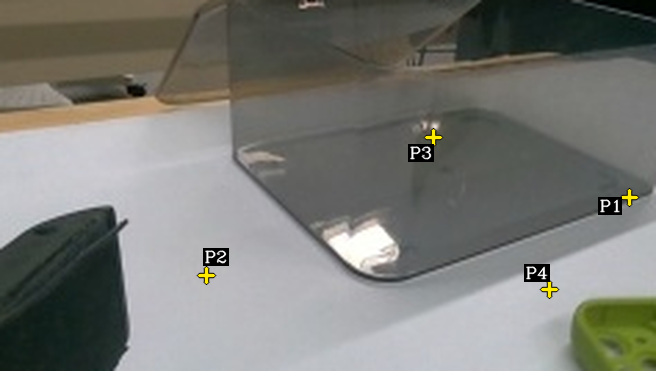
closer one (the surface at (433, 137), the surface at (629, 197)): The surface at (433, 137)
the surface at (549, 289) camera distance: 269 mm
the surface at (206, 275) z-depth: 264 mm
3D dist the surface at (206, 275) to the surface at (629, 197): 247 mm
